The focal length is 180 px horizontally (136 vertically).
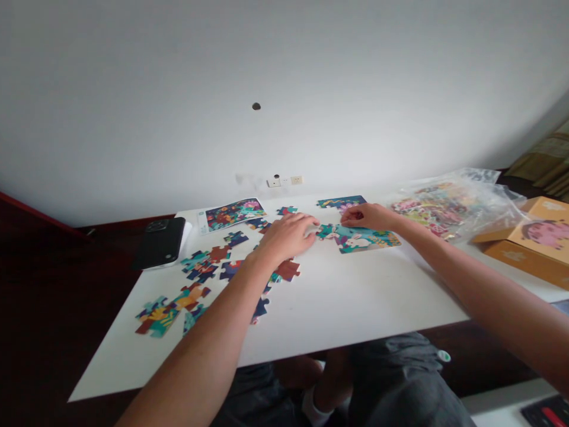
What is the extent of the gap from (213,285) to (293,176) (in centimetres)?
117.9

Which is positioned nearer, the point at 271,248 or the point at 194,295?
the point at 271,248

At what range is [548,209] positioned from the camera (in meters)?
0.308

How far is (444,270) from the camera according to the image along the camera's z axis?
263 millimetres

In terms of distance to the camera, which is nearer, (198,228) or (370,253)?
(370,253)

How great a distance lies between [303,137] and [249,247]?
1136 millimetres

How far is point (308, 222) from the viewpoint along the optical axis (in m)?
0.371

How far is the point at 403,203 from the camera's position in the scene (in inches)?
16.78

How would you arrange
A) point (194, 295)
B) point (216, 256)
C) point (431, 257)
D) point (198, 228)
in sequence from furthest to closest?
point (198, 228) > point (216, 256) > point (194, 295) > point (431, 257)

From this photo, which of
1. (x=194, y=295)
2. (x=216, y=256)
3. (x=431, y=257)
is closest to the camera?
(x=431, y=257)

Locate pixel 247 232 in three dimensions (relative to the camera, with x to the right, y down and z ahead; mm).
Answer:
(-87, 62, 467)

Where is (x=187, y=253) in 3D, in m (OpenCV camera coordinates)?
(-0.216, 0.118, 0.443)

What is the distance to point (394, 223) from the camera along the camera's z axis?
1.064ft

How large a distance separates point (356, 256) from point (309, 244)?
0.102 m

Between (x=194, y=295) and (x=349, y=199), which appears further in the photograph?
(x=349, y=199)

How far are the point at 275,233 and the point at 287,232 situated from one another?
0.023 meters

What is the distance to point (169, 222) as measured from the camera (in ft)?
1.582

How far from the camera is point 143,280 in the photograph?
400mm

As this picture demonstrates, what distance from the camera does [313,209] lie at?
152.6cm

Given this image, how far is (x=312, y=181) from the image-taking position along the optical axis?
139.5cm

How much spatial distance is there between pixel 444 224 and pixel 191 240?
58.6 centimetres

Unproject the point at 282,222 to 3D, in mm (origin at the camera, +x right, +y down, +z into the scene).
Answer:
(-1, 23, 362)

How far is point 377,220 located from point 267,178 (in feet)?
3.830
